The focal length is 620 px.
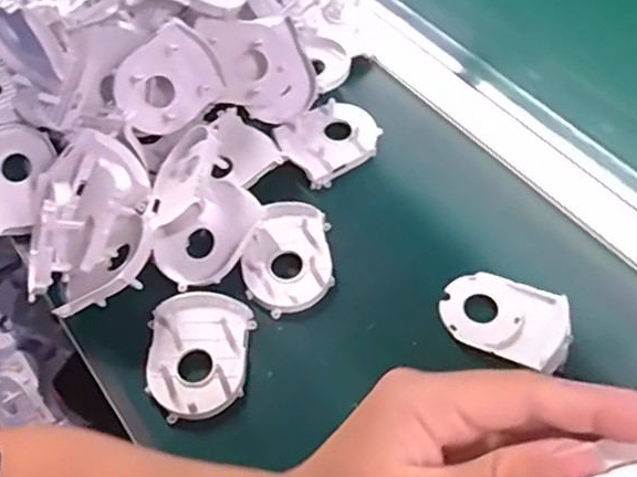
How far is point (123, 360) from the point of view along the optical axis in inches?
16.92

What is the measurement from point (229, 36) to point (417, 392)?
0.361 meters

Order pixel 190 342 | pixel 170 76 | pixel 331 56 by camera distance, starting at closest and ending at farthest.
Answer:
pixel 190 342 → pixel 170 76 → pixel 331 56

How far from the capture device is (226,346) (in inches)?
16.36

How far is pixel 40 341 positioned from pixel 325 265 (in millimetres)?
371

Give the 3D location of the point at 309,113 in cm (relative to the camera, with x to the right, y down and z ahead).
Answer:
(-0.8, -10.4, 51.8)

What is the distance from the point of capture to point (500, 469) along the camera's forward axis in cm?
18.4

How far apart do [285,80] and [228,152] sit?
7.5 centimetres

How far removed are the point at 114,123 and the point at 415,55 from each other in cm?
29.5

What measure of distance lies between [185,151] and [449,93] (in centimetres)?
27.2

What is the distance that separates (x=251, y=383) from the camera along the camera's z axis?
0.413m

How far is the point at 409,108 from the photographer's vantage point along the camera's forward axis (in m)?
0.590

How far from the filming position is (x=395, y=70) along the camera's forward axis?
0.584 meters

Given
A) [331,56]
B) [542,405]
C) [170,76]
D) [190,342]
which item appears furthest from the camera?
[331,56]

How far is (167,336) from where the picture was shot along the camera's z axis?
1.376 ft

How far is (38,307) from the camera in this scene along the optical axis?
0.634m

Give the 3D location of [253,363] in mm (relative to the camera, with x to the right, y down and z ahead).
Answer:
(-44, 85, 417)

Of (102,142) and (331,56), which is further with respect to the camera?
(331,56)

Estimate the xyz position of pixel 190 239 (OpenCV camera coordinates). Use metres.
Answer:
(-0.095, 0.000, 0.458)

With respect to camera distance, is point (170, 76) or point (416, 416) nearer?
point (416, 416)

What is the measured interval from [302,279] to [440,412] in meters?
0.251

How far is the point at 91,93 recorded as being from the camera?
45.1 centimetres

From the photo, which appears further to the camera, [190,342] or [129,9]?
[129,9]
